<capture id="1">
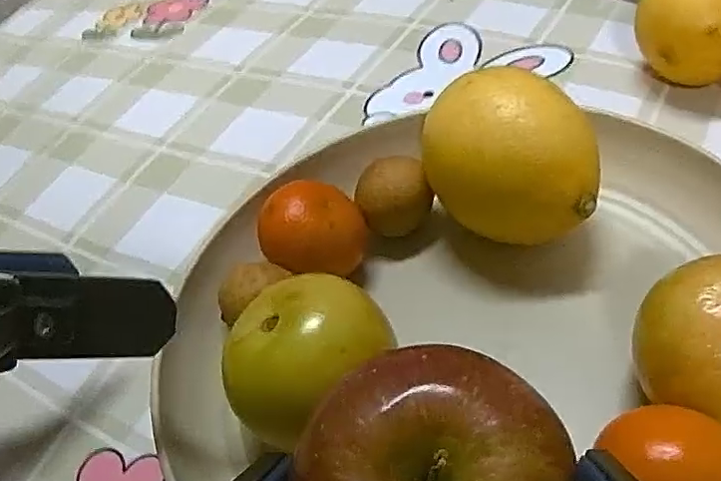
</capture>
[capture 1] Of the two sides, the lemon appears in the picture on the right.
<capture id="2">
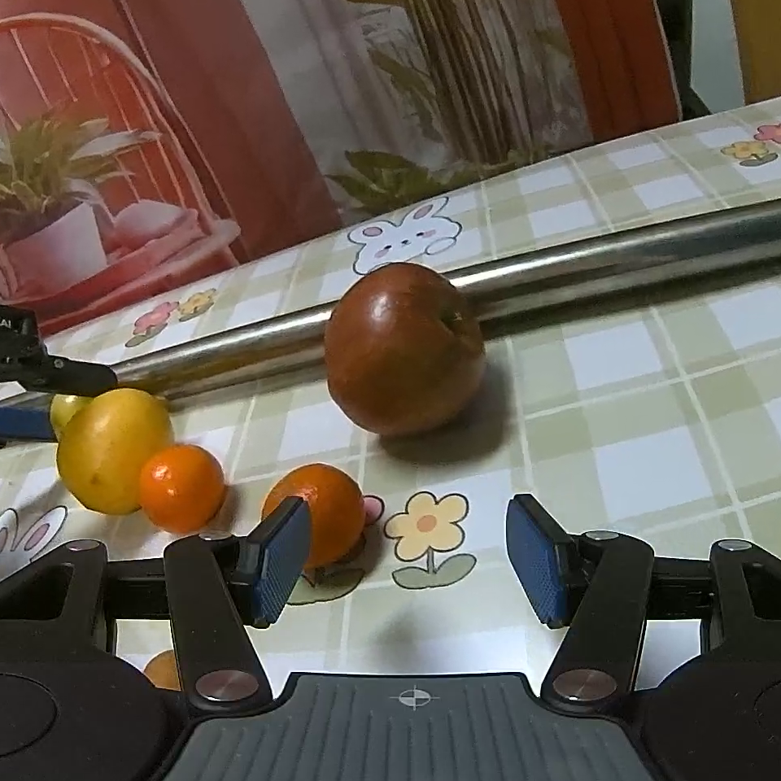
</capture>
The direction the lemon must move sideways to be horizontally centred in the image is right.
